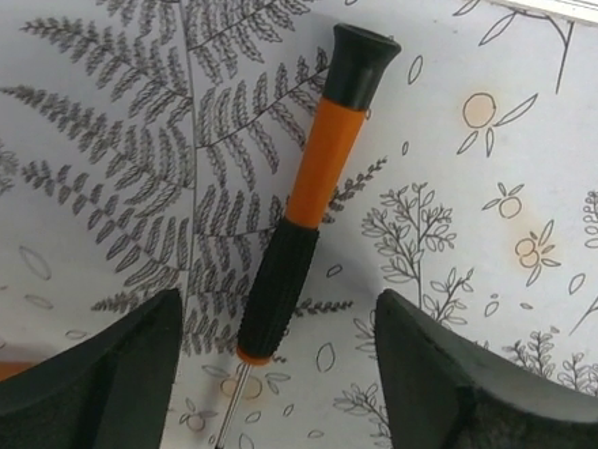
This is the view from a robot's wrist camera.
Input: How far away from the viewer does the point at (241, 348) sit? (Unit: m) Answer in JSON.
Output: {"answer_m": 0.152}
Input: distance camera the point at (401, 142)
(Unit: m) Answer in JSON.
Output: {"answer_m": 0.139}
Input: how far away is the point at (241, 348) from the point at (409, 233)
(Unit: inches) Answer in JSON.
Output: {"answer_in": 2.3}
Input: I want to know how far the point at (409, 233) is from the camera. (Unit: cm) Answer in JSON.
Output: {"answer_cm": 14.7}
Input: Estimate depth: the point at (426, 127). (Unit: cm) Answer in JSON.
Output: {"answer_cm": 13.7}
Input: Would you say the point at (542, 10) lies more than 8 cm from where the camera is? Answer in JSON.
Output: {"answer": true}
